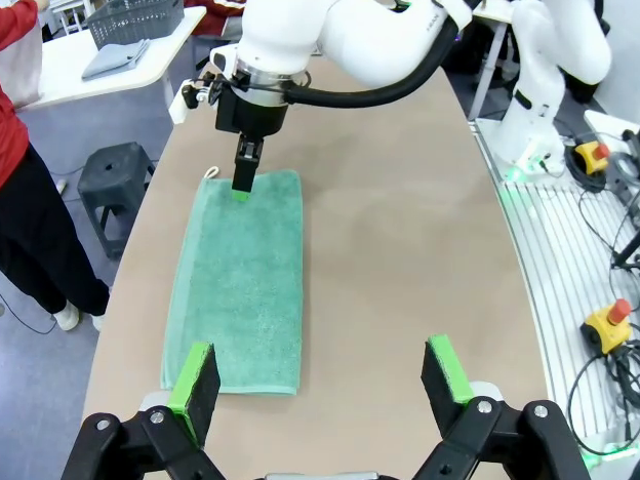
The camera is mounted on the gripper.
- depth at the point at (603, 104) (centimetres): 249.4
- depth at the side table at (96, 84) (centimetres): 84.0
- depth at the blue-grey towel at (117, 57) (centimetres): 86.7
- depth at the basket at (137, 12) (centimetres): 92.8
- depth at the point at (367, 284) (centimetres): 49.1
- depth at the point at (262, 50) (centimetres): 37.1
